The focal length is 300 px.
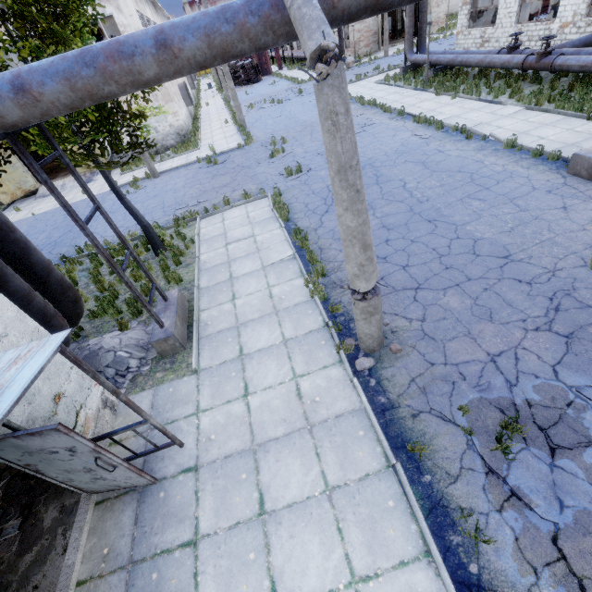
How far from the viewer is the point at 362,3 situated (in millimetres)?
4023

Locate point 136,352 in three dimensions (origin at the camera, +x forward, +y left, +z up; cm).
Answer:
(719, 387, -138)

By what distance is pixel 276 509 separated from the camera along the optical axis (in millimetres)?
4305

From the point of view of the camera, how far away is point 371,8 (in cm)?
413

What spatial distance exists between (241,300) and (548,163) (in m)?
10.5

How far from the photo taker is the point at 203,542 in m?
4.21

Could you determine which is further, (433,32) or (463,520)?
(433,32)

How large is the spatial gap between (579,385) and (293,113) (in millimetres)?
24645

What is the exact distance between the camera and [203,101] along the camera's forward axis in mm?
42062

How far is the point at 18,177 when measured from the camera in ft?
70.8

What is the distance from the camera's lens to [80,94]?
3914 millimetres

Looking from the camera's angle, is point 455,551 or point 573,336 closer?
point 455,551

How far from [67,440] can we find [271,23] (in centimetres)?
595

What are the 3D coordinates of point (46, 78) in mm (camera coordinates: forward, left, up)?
(3734, 3145, 2748)

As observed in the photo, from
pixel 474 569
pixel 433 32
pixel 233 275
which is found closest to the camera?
pixel 474 569

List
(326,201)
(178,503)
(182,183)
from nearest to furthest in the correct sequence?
1. (178,503)
2. (326,201)
3. (182,183)

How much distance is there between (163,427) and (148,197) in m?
14.8

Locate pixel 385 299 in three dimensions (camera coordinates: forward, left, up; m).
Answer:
(6.79, -2.05, -0.07)

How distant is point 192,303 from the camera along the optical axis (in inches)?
328

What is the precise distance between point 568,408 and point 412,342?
2.38m

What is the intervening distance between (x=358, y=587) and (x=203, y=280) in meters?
7.67

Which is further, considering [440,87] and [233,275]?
[440,87]

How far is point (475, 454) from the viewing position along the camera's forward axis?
4.23 meters
